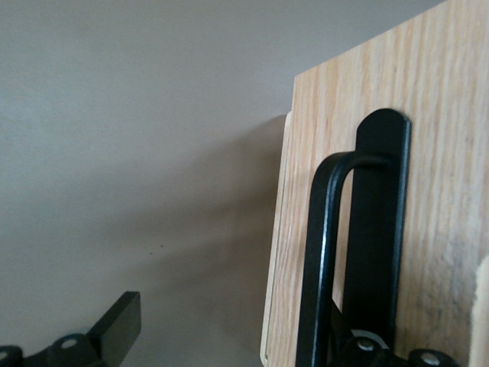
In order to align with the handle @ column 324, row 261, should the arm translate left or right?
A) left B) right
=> B
